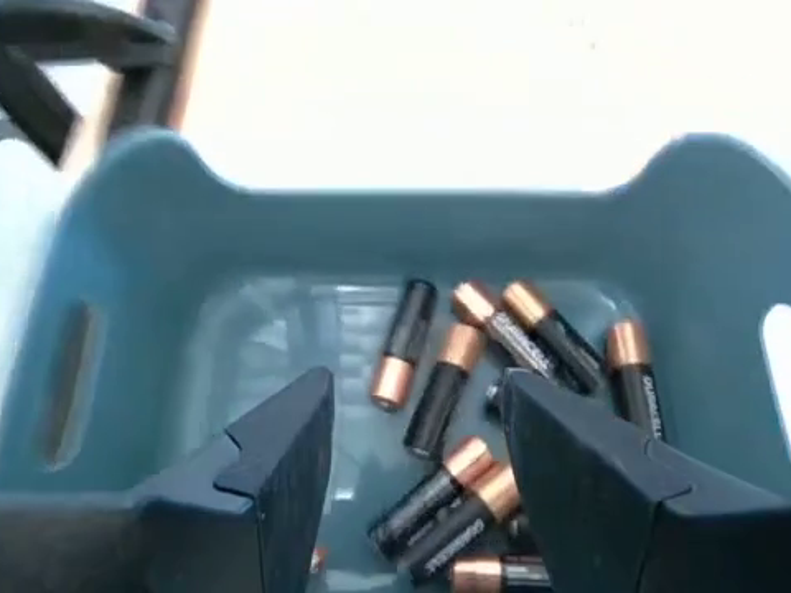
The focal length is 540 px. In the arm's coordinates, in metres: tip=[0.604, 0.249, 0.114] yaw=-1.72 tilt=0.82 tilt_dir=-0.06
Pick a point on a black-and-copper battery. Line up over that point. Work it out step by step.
Black-and-copper battery: at (397, 527)
Spot straight below the gripper: (431, 465)
Error right in the image: about -0.011 m
Error up in the image: about -0.020 m
Image right, in the arm's axes = (cos(yaw), sin(yaw)) = (cos(-1.72), sin(-1.72)) = (-0.149, -0.989)
Image up, in the arm's axes = (-sin(yaw), cos(yaw)) = (0.989, -0.149)
Move = error right * image right + error up * image up = -0.011 * (-0.149, -0.989) + (-0.020) * (0.989, -0.149) = (-0.018, 0.014) m
New position = tip + move = (0.604, 0.249) + (-0.018, 0.014) = (0.586, 0.263) m
Distance to move = sqrt((-0.018)^2 + 0.014^2) = 0.023 m
Lined up already (within 0.02 m)? 0.023 >= 0.02, so no
